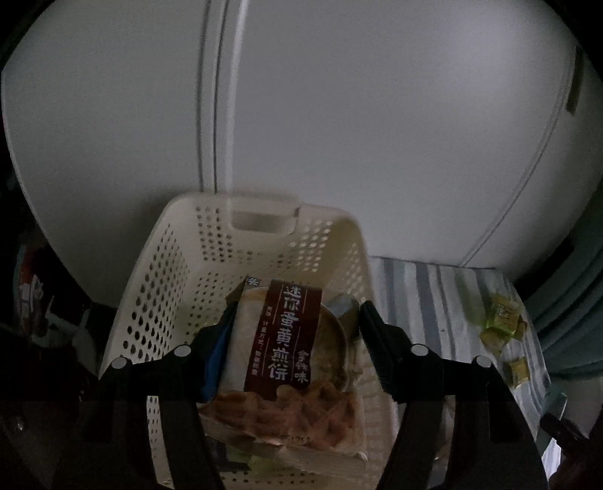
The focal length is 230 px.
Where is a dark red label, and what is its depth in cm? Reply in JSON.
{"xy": [290, 339], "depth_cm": 9.6}
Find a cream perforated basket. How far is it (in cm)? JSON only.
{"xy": [158, 286], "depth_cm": 18.4}
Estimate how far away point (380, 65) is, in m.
0.15
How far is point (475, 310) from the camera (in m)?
0.31
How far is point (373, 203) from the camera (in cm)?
27.5
